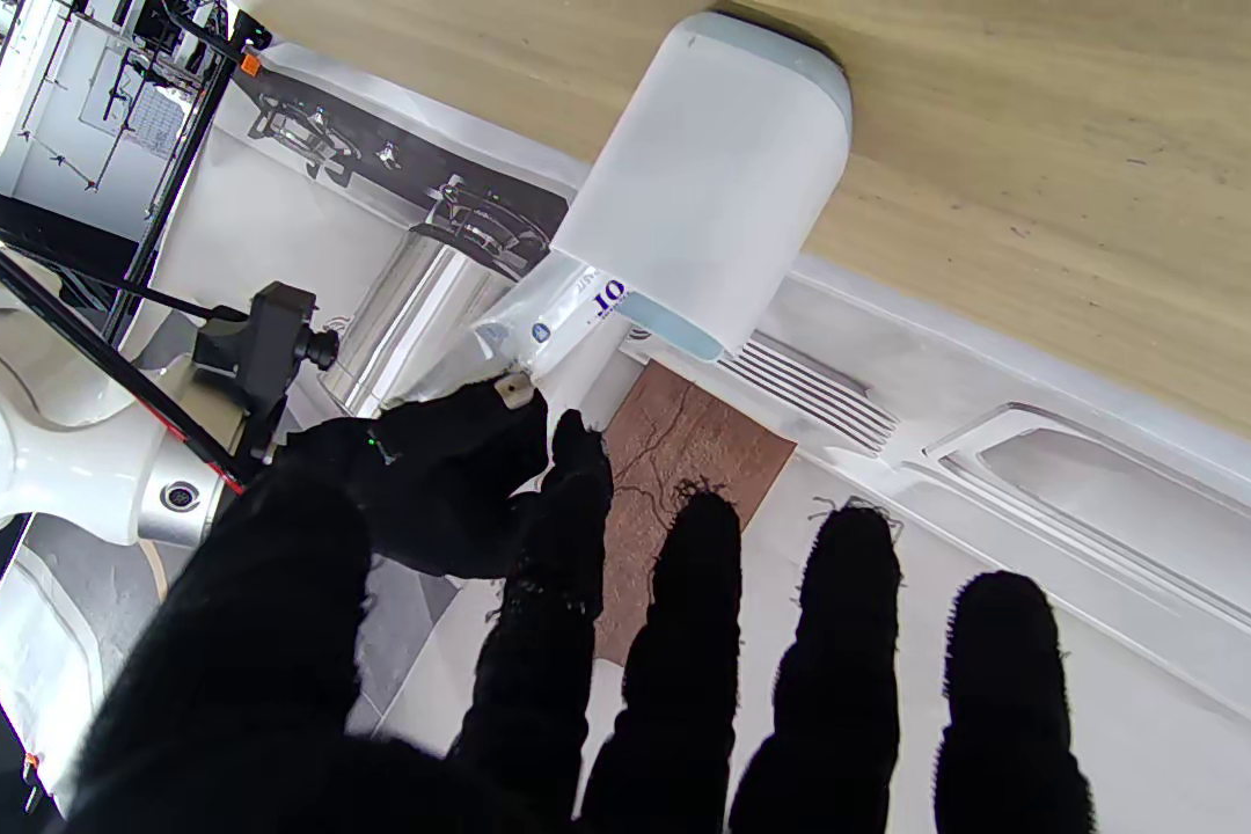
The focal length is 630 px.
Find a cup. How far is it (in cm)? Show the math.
Pixel: (708, 185)
Endpoints: (616, 125), (807, 233)
Size in pixels = sqrt((807 - 616)^2 + (233 - 125)^2) = 219 px
Actual size: about 9.3 cm
Depth = focal length * actual size / size in pixels = 630 * 9.3 / 219 = 26.8 cm
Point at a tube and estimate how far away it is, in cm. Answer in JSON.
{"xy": [553, 324], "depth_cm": 27.4}
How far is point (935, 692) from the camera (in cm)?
49.0
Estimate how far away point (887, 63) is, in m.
0.229
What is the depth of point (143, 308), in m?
0.999
